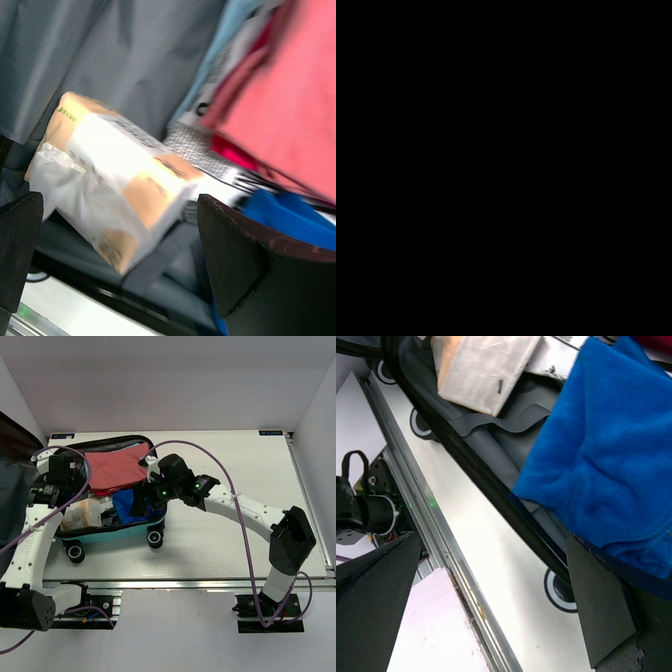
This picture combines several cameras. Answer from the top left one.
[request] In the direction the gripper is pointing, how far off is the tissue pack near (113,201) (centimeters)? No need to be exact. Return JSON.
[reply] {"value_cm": 4}
